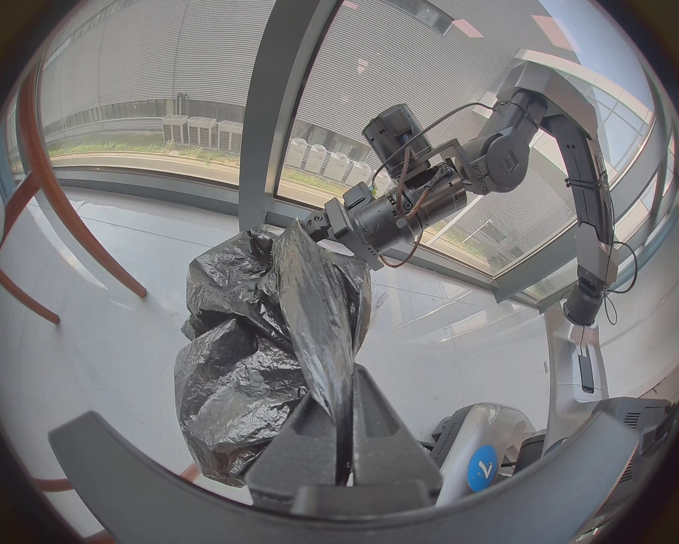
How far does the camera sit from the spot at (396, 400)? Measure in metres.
0.445 m
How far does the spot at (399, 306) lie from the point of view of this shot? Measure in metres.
0.625 m
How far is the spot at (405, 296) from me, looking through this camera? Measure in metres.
0.661 m
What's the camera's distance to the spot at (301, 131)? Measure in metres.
0.410 m
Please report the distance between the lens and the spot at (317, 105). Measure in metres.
0.354 m
